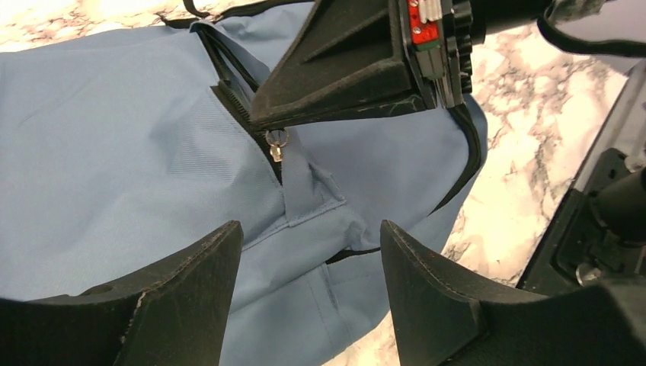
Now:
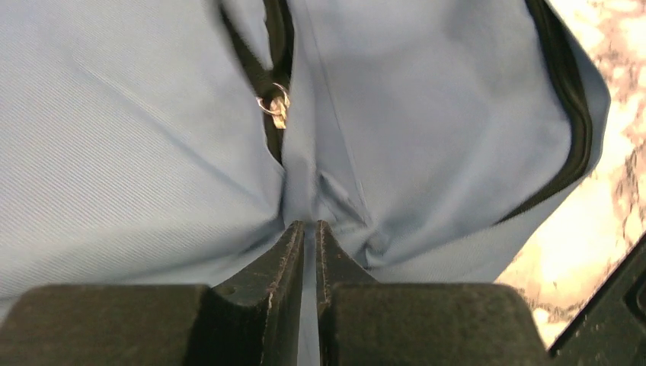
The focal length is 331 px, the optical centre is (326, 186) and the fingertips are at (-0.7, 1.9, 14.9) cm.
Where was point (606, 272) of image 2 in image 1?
[534, 244]
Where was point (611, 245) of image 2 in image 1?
[534, 224]
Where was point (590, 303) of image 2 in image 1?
[526, 270]
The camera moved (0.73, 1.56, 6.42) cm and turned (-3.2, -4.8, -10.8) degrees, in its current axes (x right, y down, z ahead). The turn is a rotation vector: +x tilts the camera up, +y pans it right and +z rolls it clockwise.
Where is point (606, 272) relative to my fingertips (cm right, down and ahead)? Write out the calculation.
Match in image 1: (534, 244)
Lens distortion: small
Without the rotation = (534, 244) rotated by (3.2, 4.8, 10.8) degrees = (558, 270)
Parallax in x = 558 - 606 = -48 px
Pixels from centre = 558 - 326 = 232 px
Depth = (focal length × move right - pixels from centre × move ahead) / parallax = (331 × 0.73 - 232 × 6.42) / (-48) = (241.63 - 1489.44) / (-48) = -1247.81 / (-48) = 26.0 cm
Right of the camera ≈ 22.4 cm
Down from the camera ≈ 6.8 cm
From the fingertips = (right, down, depth) - fingertips = (22.4, 6.8, 26.0) - (-0.7, 1.9, 14.9) = (23.1, 4.9, 11.1) cm
Would closing now pinch that exact spot? no
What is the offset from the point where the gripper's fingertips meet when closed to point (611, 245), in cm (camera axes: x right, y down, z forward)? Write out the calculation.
Match in image 1: (534, 224)
Lens distortion: small
Without the rotation = (534, 224) rotated by (3.2, 4.8, 10.8) degrees = (563, 250)
Parallax in x = 563 - 611 = -48 px
Pixels from centre = 563 - 326 = 237 px
Depth = (focal length × move right - pixels from centre × move ahead) / parallax = (331 × 0.73 - 237 × 6.42) / (-48) = (241.63 - 1521.54) / (-48) = -1279.91 / (-48) = 26.7 cm
Right of the camera ≈ 23.4 cm
Down from the camera ≈ 4.8 cm
From the fingertips = (right, down, depth) - fingertips = (23.4, 4.8, 26.7) - (-0.7, 1.9, 14.9) = (24.1, 2.9, 11.8) cm
Would closing now pinch that exact spot? no
